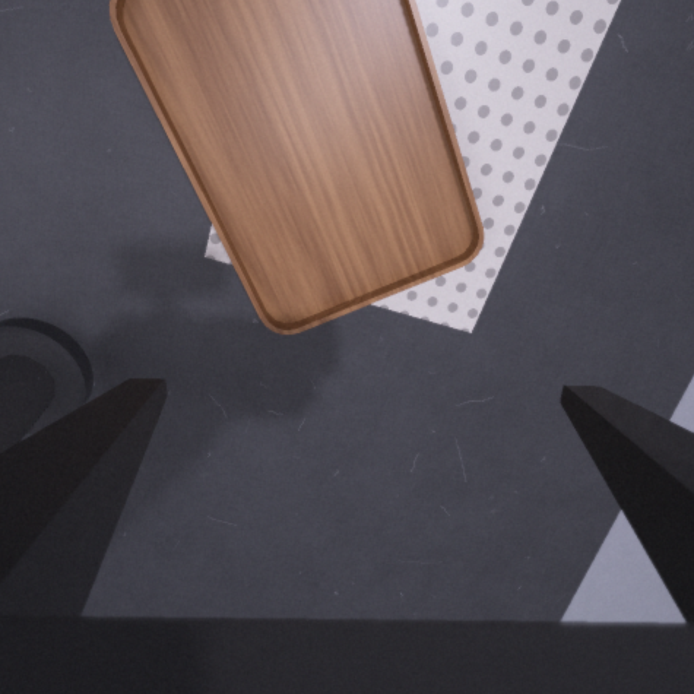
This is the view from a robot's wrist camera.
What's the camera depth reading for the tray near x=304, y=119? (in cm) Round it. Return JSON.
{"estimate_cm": 36}

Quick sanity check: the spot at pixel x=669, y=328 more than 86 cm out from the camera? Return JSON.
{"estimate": false}

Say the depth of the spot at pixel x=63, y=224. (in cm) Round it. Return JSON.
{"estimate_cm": 38}

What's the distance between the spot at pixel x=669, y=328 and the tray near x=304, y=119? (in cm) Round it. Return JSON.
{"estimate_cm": 32}

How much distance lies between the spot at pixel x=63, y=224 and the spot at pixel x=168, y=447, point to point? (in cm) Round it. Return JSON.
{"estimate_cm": 19}

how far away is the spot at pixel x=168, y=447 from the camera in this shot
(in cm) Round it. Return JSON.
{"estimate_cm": 46}

